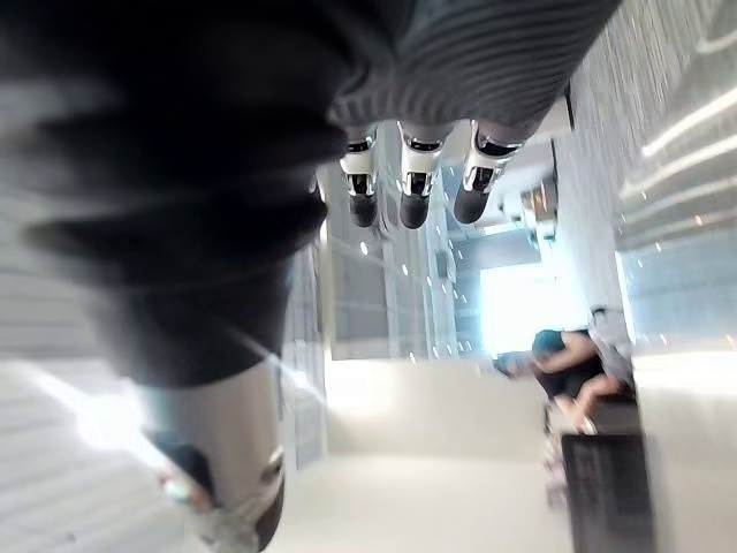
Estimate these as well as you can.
- Find the distance between the surface at <162, 478> and the camera.
- 0.071 m
- What distance separates the surface at <118, 363> from the camera?
- 0.064 m
- the surface at <516, 138> vs the surface at <509, 81>, which is further away
- The surface at <516, 138>
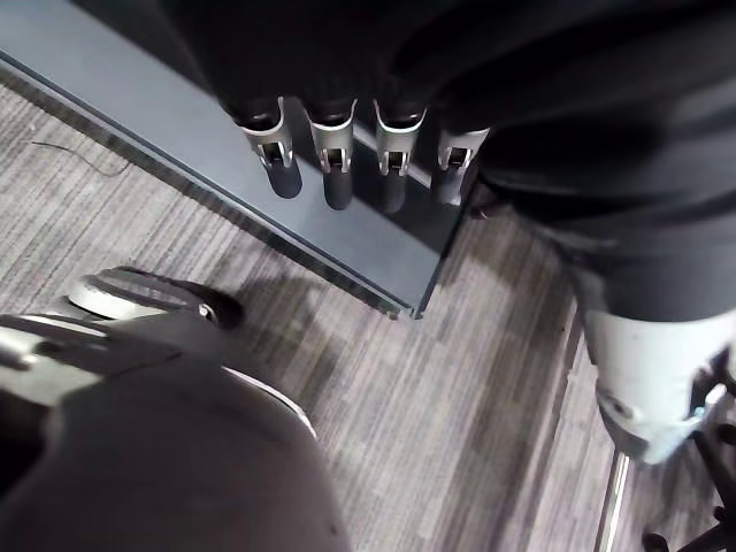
- Find the distance between the surface at <590, 320> and the camera.
- 0.102 m
- What distance separates the surface at <175, 52> from the camera?
- 0.445 m
- the surface at <120, 329> vs the surface at <27, 156>, which is further away
- The surface at <27, 156>
